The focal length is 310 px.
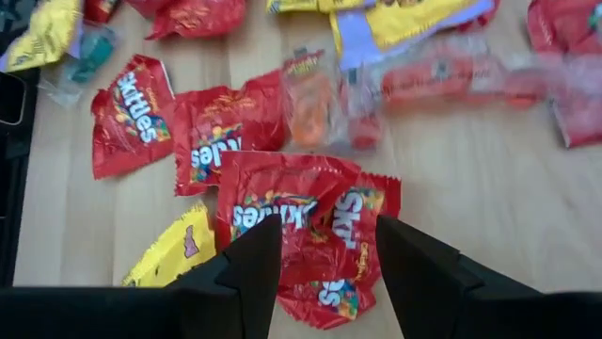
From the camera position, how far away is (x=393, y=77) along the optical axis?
16.2 cm

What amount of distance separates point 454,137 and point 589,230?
68 millimetres

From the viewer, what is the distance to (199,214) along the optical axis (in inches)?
6.94

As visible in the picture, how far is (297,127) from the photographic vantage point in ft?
0.552

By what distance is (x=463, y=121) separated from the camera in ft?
0.513

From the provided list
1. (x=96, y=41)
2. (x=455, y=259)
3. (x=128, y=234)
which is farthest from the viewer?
(x=96, y=41)

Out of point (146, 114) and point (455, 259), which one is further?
point (146, 114)

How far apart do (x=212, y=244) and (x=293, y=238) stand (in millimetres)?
52

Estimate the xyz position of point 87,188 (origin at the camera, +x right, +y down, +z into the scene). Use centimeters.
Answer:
(-15.5, 1.2, 21.8)

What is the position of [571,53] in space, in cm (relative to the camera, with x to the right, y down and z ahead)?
(12.8, -5.6, 14.3)

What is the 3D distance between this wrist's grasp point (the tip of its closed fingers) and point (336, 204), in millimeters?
43

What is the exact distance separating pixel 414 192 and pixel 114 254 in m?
0.191

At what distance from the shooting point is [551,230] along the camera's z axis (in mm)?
135

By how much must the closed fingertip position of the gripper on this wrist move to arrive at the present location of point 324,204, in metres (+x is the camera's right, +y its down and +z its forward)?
(0.000, -0.003, 0.036)

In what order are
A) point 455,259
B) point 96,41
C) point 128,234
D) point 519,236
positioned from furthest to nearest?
point 96,41 > point 128,234 > point 519,236 > point 455,259

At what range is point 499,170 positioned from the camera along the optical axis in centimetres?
14.7

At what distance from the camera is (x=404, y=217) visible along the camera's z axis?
0.505 ft

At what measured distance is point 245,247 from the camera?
0.076 metres

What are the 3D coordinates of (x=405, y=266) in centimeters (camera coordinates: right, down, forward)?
(2.8, 2.6, 8.2)

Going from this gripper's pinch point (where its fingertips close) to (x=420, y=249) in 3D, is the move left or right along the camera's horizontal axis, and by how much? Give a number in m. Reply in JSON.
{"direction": "right", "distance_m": 0.020}

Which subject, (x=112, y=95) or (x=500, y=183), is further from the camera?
(x=112, y=95)

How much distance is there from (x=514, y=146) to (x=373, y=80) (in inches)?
3.03

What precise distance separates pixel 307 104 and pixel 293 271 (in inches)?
3.53

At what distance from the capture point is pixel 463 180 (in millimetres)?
150

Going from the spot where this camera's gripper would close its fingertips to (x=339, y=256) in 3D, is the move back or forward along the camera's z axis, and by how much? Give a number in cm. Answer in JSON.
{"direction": "forward", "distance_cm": 3.4}

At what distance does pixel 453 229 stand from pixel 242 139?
0.121 meters
